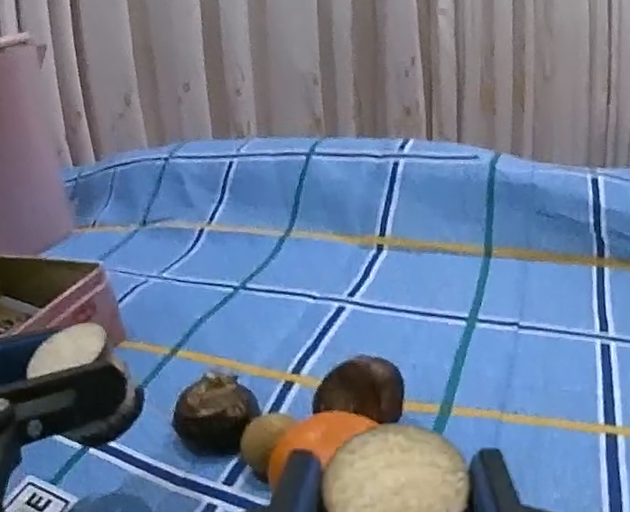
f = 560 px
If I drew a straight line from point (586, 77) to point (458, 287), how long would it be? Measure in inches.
Somewhere around 77.7 inches.
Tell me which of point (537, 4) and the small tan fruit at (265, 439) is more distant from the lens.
Point (537, 4) sits farther back.
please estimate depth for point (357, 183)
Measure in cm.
43.3 centimetres, roughly.
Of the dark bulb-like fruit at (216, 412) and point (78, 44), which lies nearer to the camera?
The nearer one is the dark bulb-like fruit at (216, 412).
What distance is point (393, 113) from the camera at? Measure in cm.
Approximately 147.5 centimetres.
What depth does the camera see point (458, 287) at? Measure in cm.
33.8 centimetres.
